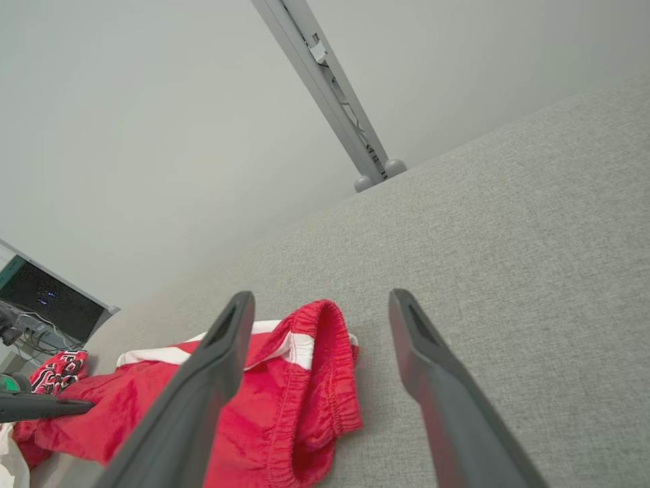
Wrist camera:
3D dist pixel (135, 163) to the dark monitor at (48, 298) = 53.0 in
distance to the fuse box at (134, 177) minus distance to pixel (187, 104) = not in this picture
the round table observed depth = no round table in view
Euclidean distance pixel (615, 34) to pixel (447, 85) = 10.0 in
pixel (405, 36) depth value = 22.1 in
